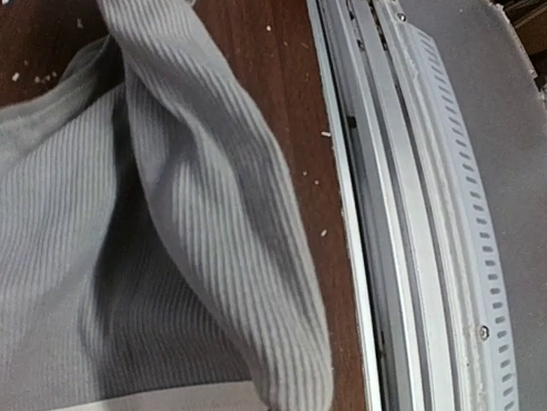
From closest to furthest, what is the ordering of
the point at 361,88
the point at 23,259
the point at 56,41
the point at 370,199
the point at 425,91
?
1. the point at 23,259
2. the point at 56,41
3. the point at 370,199
4. the point at 361,88
5. the point at 425,91

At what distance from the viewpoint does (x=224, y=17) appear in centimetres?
19.6

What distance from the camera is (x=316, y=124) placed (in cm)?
20.2

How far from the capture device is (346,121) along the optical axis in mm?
221

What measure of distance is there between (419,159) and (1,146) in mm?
240

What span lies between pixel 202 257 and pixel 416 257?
0.158 m

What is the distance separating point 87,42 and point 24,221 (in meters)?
0.092

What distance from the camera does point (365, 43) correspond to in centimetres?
26.3

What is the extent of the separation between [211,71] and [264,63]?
107mm

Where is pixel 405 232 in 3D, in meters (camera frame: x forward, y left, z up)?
(0.212, -0.078, -0.016)

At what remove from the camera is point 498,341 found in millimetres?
223

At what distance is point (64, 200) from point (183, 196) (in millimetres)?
47

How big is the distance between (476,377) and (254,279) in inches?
7.89

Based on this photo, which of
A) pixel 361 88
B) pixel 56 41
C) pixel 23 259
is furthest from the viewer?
pixel 361 88

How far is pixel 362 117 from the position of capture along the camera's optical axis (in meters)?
0.228

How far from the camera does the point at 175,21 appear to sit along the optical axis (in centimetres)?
10.0

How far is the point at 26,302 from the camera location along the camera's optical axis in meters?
0.097

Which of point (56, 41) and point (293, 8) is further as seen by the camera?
point (293, 8)

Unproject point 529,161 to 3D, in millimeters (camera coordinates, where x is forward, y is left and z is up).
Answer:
(377, -308, 58)

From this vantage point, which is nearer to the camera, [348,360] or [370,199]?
[348,360]

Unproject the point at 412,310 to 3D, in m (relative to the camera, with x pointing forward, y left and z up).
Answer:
(0.192, -0.077, -0.058)

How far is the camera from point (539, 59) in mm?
1292

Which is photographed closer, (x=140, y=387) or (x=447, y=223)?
(x=140, y=387)
